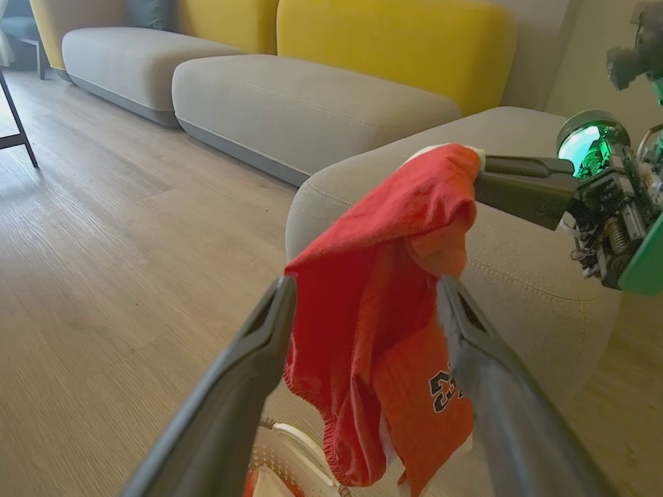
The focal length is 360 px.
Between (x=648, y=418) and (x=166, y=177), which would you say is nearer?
(x=648, y=418)

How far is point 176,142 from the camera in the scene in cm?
172.5

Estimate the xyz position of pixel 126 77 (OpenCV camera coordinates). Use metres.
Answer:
(-1.014, -0.851, 1.877)

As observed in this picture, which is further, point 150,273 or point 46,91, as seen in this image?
point 46,91

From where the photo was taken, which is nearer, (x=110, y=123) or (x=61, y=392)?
(x=61, y=392)

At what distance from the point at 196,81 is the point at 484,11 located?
3.741ft

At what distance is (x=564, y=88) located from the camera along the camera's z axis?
1.327 meters

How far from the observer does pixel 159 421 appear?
64.1 cm

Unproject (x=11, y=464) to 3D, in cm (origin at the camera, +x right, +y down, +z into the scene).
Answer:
(-48.7, 33.1, 58.6)

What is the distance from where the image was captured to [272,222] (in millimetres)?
1191

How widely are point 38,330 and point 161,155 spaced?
98.3 cm

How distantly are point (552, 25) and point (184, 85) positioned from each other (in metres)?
1.532

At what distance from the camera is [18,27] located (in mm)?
2717

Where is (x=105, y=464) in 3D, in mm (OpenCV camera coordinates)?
(-347, 333, 588)

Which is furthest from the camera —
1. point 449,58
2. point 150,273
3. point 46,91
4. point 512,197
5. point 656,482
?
point 46,91

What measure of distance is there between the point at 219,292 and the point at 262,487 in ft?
1.734

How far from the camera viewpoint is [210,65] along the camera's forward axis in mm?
1528

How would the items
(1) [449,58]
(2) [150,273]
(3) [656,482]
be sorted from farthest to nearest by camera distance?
1. (1) [449,58]
2. (2) [150,273]
3. (3) [656,482]

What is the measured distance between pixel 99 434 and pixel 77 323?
292 millimetres

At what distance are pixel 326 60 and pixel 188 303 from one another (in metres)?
1.358

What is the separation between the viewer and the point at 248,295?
2.981ft

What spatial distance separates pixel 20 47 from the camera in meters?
2.875

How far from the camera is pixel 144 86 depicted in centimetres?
178.3
